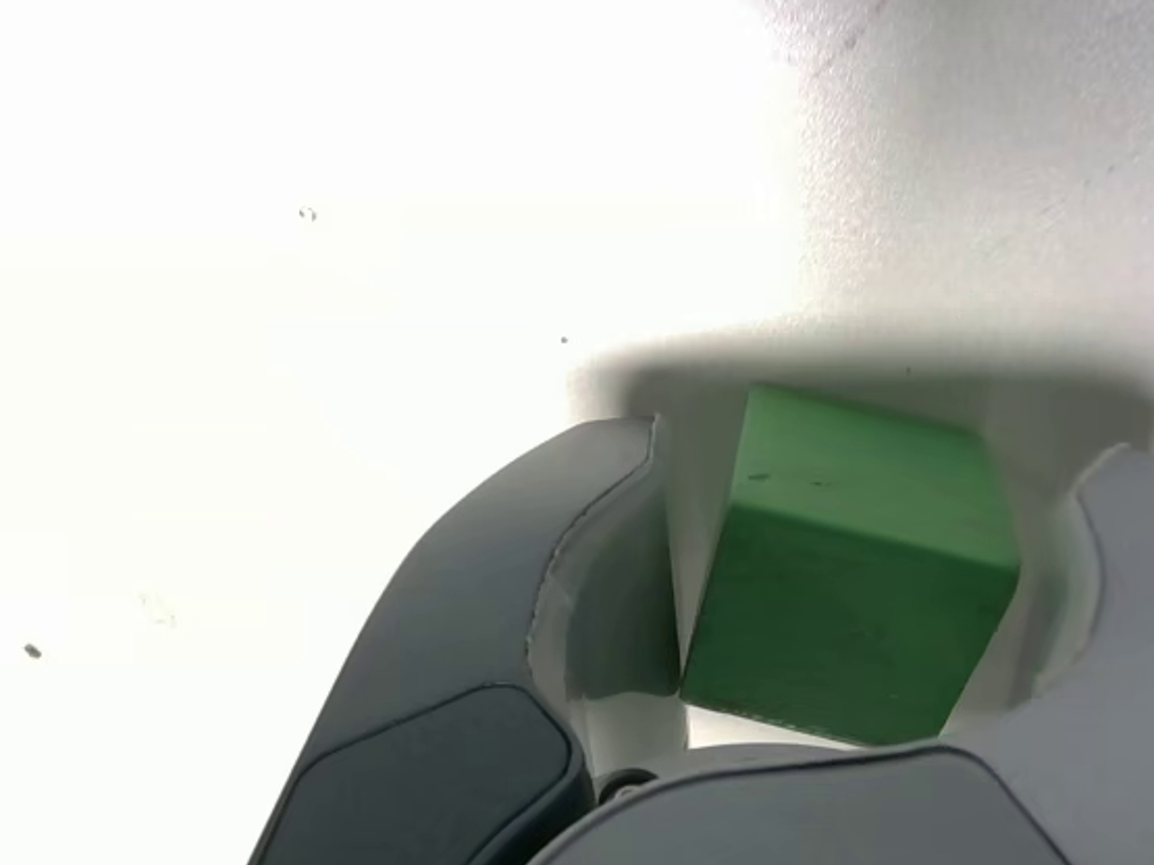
Operator: Tell me how far into the scene the green cube sits, measured from the camera.
Robot: 10.7 cm
Operator: 2 cm of clearance, enough for the green cube? (Y/N)
Robot: N
